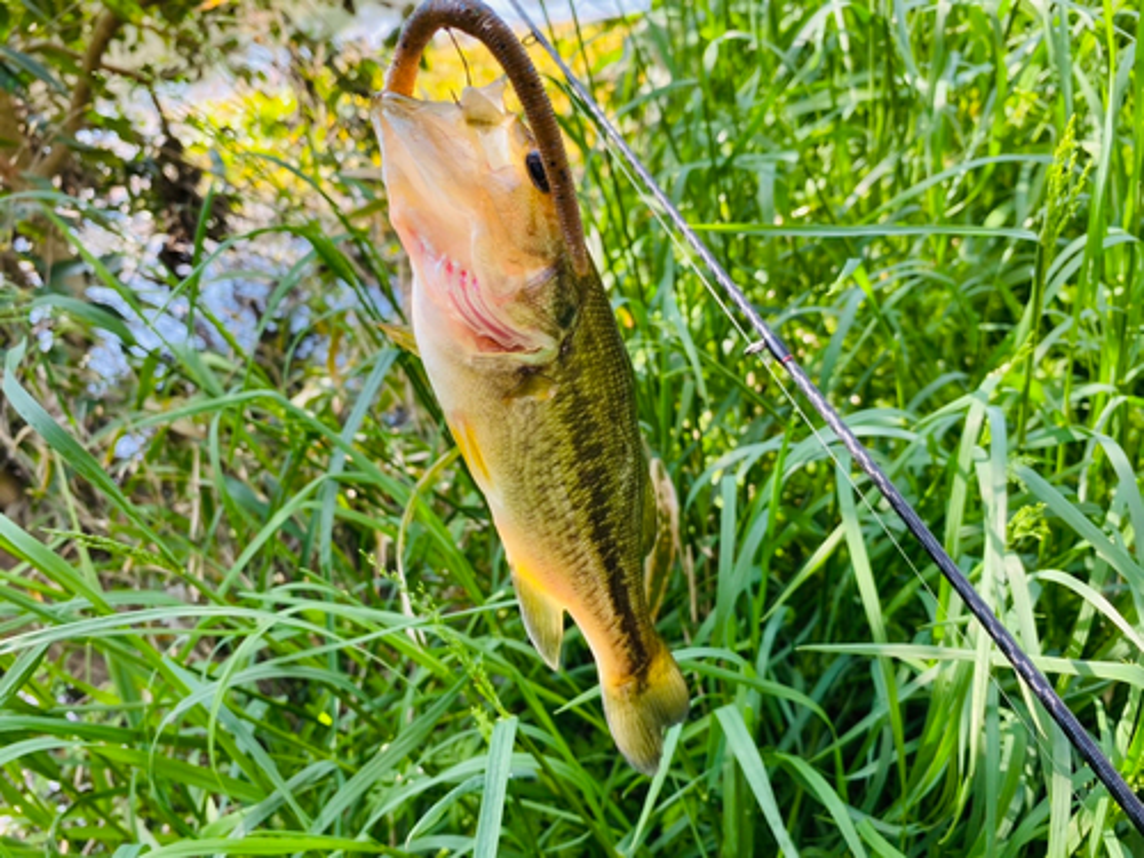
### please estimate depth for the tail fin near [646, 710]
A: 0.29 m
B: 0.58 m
B

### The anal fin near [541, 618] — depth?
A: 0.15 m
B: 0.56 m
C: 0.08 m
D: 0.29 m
B

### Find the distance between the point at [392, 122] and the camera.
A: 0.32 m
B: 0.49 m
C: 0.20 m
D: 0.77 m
B

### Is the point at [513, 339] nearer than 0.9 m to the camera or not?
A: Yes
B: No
A

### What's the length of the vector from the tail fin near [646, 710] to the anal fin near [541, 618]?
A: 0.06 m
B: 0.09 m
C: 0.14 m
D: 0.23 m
A

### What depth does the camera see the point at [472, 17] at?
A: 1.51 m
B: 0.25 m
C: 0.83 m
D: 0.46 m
D

